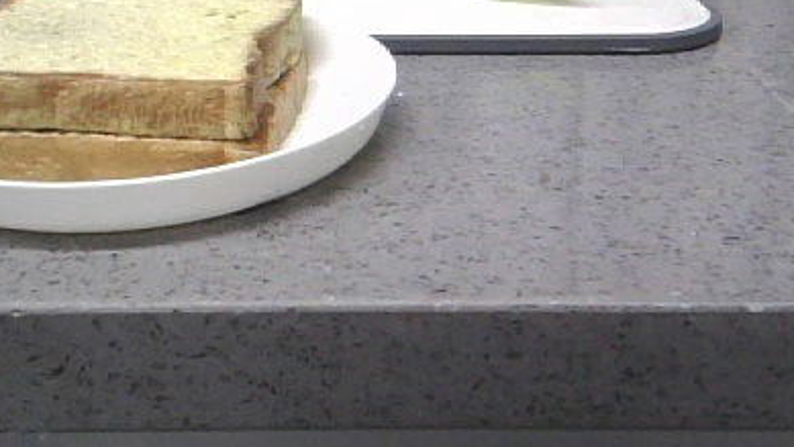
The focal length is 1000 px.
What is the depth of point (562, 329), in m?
0.260
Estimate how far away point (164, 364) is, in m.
0.264
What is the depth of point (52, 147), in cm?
30.2
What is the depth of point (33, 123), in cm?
30.5
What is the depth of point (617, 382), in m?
0.267
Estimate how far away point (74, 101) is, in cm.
30.2
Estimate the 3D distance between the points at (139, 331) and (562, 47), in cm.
24.8
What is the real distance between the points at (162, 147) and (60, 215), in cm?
3.7
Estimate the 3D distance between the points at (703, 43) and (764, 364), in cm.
21.8
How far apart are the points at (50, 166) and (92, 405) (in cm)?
7.6
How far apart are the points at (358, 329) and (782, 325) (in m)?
0.110
